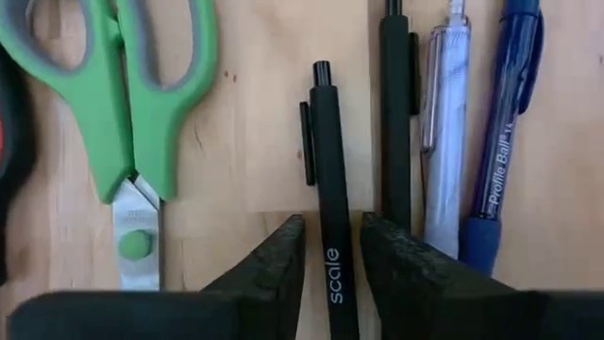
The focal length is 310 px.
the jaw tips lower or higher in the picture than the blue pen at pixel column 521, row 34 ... lower
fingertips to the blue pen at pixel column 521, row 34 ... right by 6 centimetres, up by 6 centimetres, forward by 1 centimetre
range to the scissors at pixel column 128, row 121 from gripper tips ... 8 centimetres
